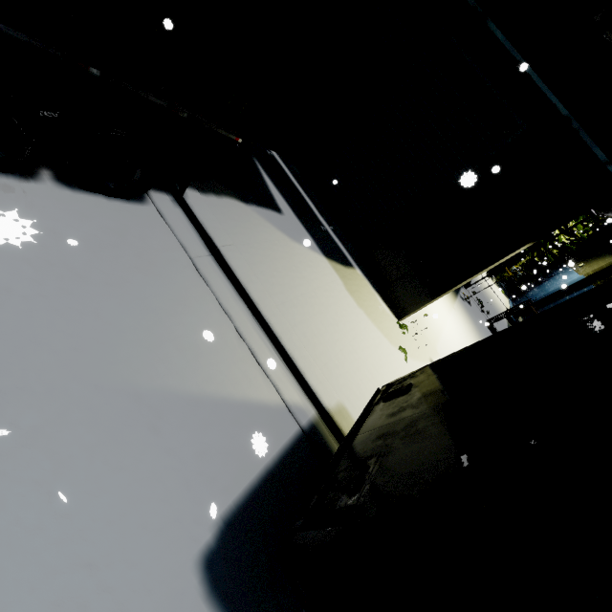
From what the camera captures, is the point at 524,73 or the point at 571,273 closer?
the point at 524,73

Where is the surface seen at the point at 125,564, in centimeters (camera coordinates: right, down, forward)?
(-147, 210, 249)

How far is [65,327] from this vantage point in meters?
3.08

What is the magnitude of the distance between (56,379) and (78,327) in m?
0.57

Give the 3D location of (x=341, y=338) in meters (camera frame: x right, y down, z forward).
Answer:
(0.69, 0.63, 5.85)

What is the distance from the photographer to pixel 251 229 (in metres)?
5.75

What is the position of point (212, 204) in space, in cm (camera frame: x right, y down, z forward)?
(-164, -179, 538)

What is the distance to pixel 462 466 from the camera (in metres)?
1.79

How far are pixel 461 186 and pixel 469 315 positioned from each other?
935 centimetres

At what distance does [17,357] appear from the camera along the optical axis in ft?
8.93

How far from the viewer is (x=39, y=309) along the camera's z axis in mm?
3021

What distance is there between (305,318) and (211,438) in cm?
254

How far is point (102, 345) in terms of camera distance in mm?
3238

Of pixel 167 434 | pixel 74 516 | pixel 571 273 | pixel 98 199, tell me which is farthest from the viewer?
pixel 571 273

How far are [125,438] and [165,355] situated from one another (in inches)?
38.6

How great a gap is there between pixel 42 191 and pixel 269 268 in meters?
3.17

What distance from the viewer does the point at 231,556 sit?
301 centimetres

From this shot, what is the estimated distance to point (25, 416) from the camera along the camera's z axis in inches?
101

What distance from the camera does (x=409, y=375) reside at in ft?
12.9

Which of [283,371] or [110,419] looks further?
[283,371]

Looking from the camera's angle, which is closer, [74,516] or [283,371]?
[74,516]

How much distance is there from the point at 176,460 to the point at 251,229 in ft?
13.2

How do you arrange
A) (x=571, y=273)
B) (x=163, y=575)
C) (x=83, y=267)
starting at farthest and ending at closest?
(x=571, y=273)
(x=83, y=267)
(x=163, y=575)
